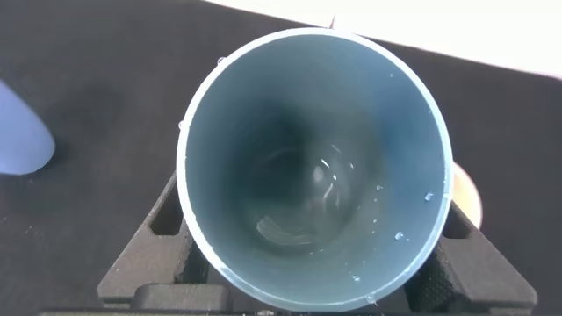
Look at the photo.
[request] Compute the depth of the spot at column 187, row 303 in camera coordinates. Use a full sentence.
[reply] The distance from the camera to the spot at column 187, row 303 is 6.7 cm.
[request] How far back from the lens is the spot at column 154, row 298? Use a full sentence.
[reply] The picture puts the spot at column 154, row 298 at a depth of 6.8 cm.
[request] Not the pixel distance, the real one: how far is the spot at column 25, row 197 from the spot at column 515, row 113? Use a full sentence.
[reply] Measured point to point, the spot at column 25, row 197 and the spot at column 515, row 113 are 59.2 cm apart.
[request] Find the distance between the spot at column 99, row 28 and the spot at column 187, row 303. Use a full sentence.
[reply] The estimated distance from the spot at column 187, row 303 to the spot at column 99, row 28 is 43.1 cm.
[request] Determine the additional camera distance of the spot at column 515, row 113 over the spot at column 25, row 197. Use a full sentence.
[reply] The distance from the camera to the spot at column 515, row 113 minus the distance to the spot at column 25, row 197 comes out to 10.1 cm.
[request] how far is the spot at column 493, row 116 from the spot at column 381, row 70 in real life
Use a full sentence.
[reply] Measured in 3D, the distance from the spot at column 381, row 70 to the spot at column 493, row 116 is 38.7 cm.
[request] Judging by depth only, is the spot at column 493, row 116 nearer to the viewer than the spot at column 381, row 70? Write 1 for yes and 0 for no.
[reply] 0
